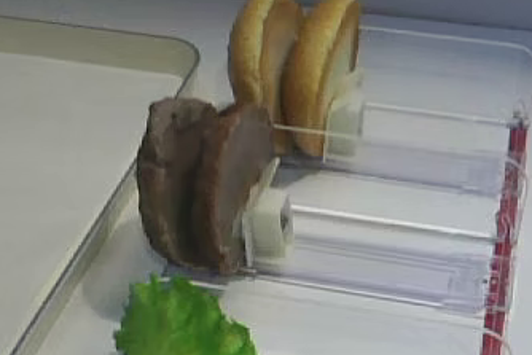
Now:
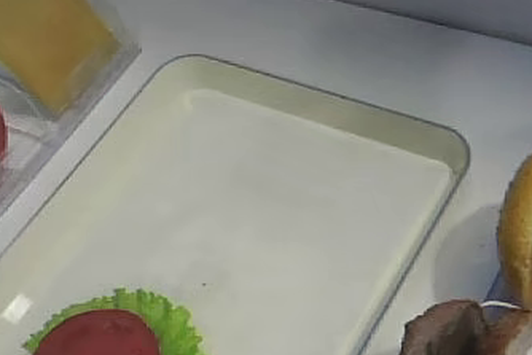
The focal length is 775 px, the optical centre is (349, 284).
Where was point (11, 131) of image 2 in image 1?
out of view
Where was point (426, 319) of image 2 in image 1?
[168, 100]
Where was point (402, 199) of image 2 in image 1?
[139, 104]
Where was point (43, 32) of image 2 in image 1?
out of view
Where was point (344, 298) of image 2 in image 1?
[91, 179]
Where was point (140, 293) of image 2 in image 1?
out of view
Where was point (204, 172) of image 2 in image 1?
out of view
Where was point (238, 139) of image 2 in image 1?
out of view
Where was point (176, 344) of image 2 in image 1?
out of view
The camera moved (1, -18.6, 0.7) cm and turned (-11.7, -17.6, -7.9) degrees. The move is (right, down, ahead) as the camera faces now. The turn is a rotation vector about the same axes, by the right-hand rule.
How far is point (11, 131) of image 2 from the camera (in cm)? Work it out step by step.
Same point in image 1: out of view, so can't triangulate
Depth by eye ≈ 59.9 cm
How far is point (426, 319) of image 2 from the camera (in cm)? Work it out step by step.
Same point in image 1: (168, 100)
Lens distortion: small
Without the rotation = (168, 100) rotated by (11.7, 17.6, 7.9) degrees = (445, -82)
Parallax in y = -82 - 319 = -401 px
Pixels from centre = -82 - 284 = -366 px
Depth = (focal length × move down - pixels from centre × move ahead) / parallax = (775 × (-18.6) - (-366) × 0.7) / (-401) = (-14415 - (-256.2)) / (-401) = -14158.8 / (-401) = 35.3 cm
